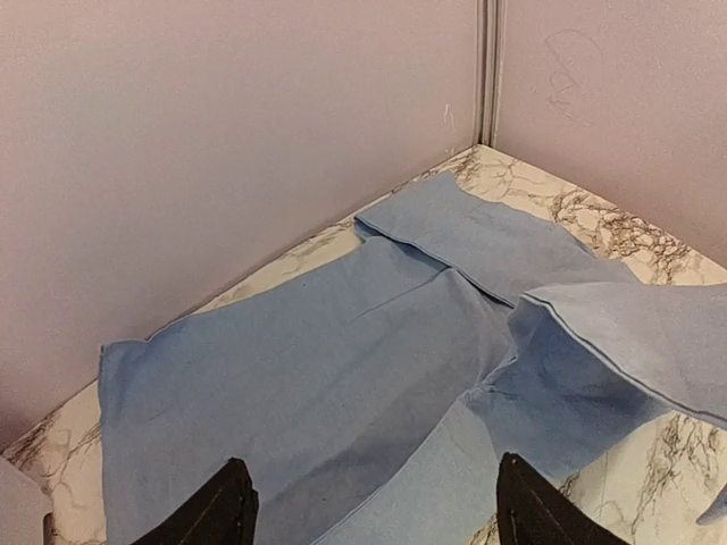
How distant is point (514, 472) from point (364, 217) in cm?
45.2

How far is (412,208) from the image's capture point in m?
0.523

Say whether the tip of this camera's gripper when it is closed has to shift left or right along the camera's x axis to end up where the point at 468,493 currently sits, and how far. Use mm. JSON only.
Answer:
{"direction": "right", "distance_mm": 68}

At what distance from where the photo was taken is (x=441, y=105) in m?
0.580

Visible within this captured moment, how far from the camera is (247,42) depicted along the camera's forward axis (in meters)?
0.329

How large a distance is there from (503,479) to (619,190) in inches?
24.59

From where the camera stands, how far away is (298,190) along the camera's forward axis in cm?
47.7

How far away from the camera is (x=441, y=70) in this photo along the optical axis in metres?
0.537

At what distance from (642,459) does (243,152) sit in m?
0.513

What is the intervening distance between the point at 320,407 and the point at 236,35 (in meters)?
0.377

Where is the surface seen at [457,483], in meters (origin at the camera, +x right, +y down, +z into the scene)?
(0.060, 0.142, 0.238)

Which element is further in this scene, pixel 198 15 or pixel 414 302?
pixel 414 302

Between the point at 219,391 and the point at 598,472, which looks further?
the point at 219,391

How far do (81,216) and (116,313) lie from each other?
0.411ft

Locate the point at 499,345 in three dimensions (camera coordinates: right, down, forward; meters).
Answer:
(0.130, 0.066, 0.371)

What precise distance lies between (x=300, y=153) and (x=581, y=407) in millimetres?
407

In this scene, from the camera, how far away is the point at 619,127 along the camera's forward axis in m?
0.483

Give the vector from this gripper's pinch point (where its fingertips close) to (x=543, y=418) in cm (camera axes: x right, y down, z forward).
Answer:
(13.8, 5.8, 18.2)

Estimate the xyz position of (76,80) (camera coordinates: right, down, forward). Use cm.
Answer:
(-25.6, -17.4, 23.4)

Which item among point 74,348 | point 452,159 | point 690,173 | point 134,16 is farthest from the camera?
point 452,159

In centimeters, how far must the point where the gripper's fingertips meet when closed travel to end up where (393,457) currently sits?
23.3

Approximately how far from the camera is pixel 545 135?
60.2 cm

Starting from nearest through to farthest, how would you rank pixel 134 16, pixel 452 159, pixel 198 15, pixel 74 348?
pixel 134 16
pixel 198 15
pixel 74 348
pixel 452 159

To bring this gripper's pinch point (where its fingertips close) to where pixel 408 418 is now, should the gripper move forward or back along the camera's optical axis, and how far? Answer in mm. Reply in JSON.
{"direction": "forward", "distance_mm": 235}

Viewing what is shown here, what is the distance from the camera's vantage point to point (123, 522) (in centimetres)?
25.9

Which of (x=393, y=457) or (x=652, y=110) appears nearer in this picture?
(x=393, y=457)

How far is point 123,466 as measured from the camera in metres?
0.301
